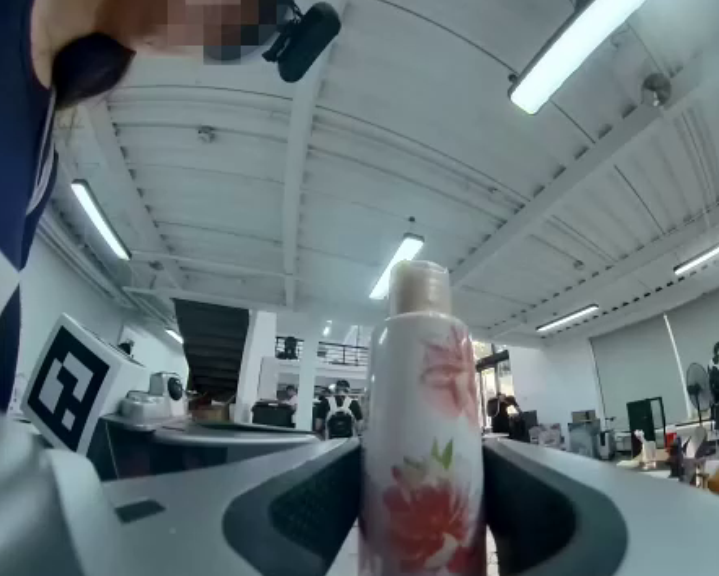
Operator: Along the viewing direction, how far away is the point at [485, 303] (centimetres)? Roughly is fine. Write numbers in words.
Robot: Three hundred sixty-four centimetres
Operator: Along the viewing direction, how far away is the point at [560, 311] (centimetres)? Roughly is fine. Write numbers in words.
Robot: Three hundred twenty-five centimetres
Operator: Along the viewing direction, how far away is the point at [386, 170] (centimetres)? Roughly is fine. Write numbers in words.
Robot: One hundred eighty-eight centimetres
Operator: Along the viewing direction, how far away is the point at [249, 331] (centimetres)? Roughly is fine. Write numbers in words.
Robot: Three hundred ninety-two centimetres
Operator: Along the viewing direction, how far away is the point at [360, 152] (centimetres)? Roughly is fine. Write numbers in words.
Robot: One hundred seventy-eight centimetres
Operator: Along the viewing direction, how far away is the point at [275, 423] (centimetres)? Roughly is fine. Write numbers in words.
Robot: Three hundred thirty-three centimetres
